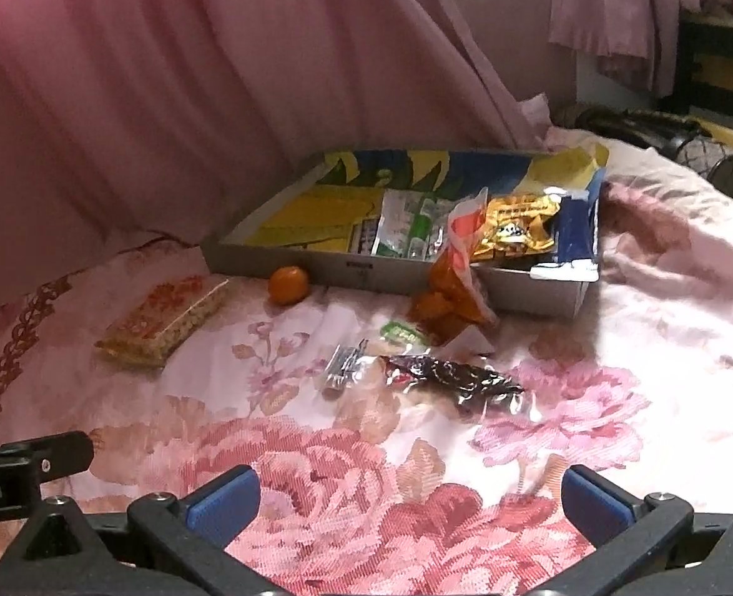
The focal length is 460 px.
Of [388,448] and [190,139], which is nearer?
[388,448]

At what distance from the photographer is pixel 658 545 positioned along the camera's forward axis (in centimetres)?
6.0

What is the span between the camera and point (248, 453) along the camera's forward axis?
0.244 m

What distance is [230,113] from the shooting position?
0.558 meters

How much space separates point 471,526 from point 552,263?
0.605ft

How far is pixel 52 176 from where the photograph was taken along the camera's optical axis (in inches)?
20.78

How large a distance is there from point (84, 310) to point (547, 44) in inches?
30.33

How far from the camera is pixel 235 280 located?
42.2cm

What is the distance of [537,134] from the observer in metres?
0.516

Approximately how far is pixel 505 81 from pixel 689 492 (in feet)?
2.260

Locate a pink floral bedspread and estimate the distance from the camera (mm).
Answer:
(685, 351), 267 mm

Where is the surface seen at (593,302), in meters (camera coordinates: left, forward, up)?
(-0.172, 0.328, 0.000)

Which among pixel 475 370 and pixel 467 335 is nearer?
pixel 475 370

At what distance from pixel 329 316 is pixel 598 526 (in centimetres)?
26.7

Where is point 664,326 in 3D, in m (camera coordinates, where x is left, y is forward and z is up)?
(-0.216, 0.291, -0.015)

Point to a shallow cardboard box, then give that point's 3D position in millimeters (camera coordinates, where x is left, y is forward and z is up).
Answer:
(380,272), at (-10, 352, 20)

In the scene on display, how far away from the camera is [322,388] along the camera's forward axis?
281 millimetres

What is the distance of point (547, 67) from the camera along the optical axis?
688 mm

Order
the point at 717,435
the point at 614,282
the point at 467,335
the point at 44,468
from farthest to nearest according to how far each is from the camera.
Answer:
the point at 614,282
the point at 467,335
the point at 717,435
the point at 44,468
